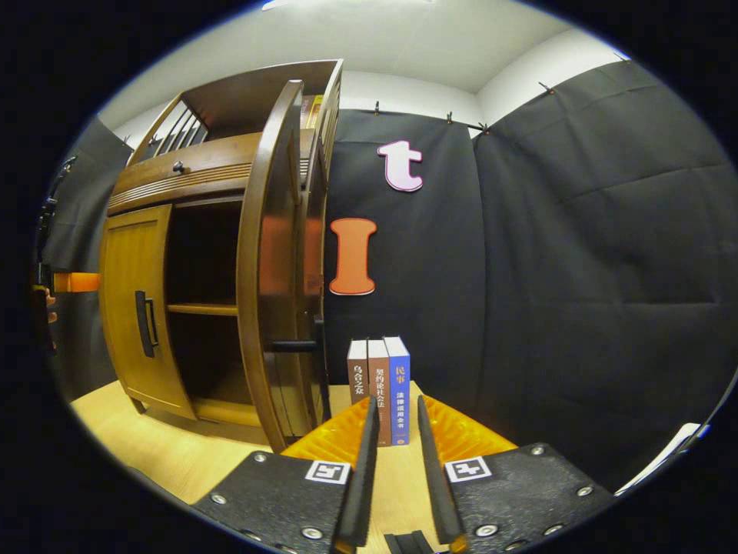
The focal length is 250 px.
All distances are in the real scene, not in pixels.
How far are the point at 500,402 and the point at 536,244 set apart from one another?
0.718 m

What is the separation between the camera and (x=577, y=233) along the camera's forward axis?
0.554 m

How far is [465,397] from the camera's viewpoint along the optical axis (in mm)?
914

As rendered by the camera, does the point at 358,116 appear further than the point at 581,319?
Yes

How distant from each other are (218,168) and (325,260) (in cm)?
59.3

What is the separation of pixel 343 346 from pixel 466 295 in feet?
1.800

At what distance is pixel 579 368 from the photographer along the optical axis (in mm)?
486

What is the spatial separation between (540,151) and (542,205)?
0.273 metres

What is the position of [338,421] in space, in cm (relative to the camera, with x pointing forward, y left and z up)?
(10.8, 1.8, -8.5)

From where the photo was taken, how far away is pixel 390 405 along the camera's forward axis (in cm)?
45.7

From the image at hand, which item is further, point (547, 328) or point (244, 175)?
point (547, 328)

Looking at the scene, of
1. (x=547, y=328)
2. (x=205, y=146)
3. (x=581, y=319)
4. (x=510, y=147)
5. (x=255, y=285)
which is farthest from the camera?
(x=510, y=147)

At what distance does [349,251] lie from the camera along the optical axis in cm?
93.0

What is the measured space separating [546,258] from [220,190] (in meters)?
0.937

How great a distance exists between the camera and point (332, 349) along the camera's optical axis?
91.8cm

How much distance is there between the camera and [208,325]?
2.340 feet

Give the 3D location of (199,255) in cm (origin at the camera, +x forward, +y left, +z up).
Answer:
(69.9, 58.8, 8.8)

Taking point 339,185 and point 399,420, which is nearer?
point 399,420

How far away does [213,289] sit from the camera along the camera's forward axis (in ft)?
2.327

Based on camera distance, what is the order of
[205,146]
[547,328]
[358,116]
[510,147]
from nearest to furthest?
[205,146], [547,328], [510,147], [358,116]

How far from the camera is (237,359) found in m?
0.718

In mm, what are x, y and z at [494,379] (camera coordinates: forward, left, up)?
(830, -508, -479)

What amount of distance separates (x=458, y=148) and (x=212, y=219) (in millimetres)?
1115
